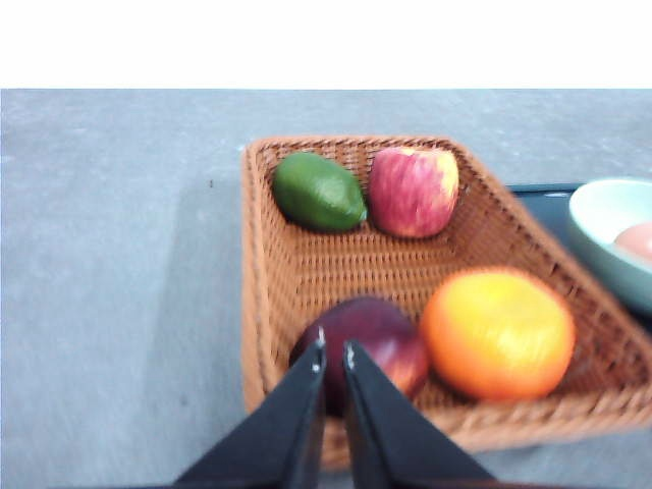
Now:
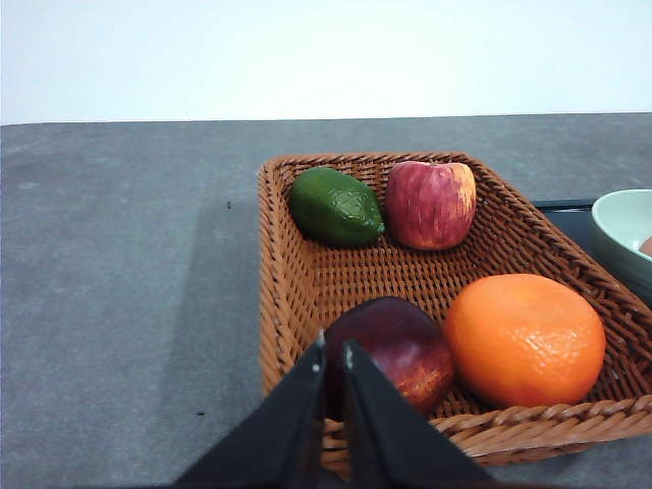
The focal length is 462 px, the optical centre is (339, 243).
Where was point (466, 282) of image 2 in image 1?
[445, 271]
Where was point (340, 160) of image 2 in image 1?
[324, 143]
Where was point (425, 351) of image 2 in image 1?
[402, 348]
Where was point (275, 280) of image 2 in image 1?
[257, 275]
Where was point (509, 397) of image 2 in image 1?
[481, 391]
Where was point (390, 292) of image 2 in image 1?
[371, 281]
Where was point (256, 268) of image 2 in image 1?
[239, 253]
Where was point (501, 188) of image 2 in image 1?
[482, 179]
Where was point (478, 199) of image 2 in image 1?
[460, 186]
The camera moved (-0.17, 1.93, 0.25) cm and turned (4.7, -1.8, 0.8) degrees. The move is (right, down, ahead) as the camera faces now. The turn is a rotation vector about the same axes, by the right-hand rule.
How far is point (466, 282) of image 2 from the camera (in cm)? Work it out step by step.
Match in image 1: (445, 271)
Lens distortion: small
Without the rotation = (445, 271) rotated by (-4.7, 1.8, -0.8) degrees = (462, 308)
Shift in y = 308 − 282 = 26 px
Pixels from centre = 308 − 243 = 65 px
Depth = (focal length × move down − pixels from centre × move ahead) ÷ shift = (462 × 1.93 − 65 × 0.25) ÷ 26 = (891.66 − 16.25) ÷ 26 = 875.41 ÷ 26 = 33.7 cm
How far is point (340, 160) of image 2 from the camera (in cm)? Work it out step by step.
Match in image 1: (324, 143)
Lens distortion: small
Without the rotation = (324, 143) rotated by (-4.7, 1.8, -0.8) degrees = (338, 182)
Shift in y = 182 − 160 = 22 px
Pixels from centre = 182 − 243 = -61 px
Depth = (focal length × move down − pixels from centre × move ahead) ÷ shift = (462 × 1.93 − (-61) × 0.25) ÷ 22 = (891.66 − (-15.25)) ÷ 22 = 906.91 ÷ 22 = 41.2 cm
